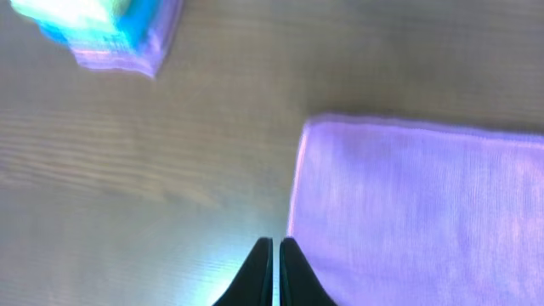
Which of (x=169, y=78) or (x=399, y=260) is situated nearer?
(x=399, y=260)

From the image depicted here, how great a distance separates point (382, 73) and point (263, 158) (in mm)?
143

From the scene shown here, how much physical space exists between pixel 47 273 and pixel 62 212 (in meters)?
0.06

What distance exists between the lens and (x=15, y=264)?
0.29 meters

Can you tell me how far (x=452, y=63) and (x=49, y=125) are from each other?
424 millimetres

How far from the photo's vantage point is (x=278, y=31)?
0.28 meters

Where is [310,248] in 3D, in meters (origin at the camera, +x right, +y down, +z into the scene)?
(0.034, 0.088, 0.256)

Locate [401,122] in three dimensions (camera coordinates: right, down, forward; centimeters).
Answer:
(12.2, -2.9, 26.3)

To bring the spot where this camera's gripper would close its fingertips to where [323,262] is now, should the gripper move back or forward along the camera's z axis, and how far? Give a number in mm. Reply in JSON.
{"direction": "forward", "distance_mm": 158}

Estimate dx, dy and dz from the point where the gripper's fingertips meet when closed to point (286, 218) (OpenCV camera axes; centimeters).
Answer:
(1.3, 2.9, 16.9)

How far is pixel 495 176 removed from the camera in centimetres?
24.9

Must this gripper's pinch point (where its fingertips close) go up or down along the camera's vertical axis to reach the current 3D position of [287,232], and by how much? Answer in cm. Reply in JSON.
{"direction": "down", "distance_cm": 4.1}

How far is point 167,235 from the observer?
10.78 inches

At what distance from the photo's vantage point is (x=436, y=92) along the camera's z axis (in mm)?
263

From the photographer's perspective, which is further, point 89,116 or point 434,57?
point 89,116

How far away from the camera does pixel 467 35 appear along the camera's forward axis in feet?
0.87

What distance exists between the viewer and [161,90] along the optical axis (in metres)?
0.29

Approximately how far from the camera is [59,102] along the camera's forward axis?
301 mm

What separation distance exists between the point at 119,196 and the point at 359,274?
0.25m

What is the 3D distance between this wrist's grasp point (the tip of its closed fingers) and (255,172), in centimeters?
17.8

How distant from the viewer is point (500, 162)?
0.25 metres

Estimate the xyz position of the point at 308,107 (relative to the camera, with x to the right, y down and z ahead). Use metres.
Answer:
(0.033, -0.045, 0.273)

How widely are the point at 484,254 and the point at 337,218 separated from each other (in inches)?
5.21

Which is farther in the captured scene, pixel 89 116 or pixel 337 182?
pixel 89 116

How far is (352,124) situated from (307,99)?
0.05 m
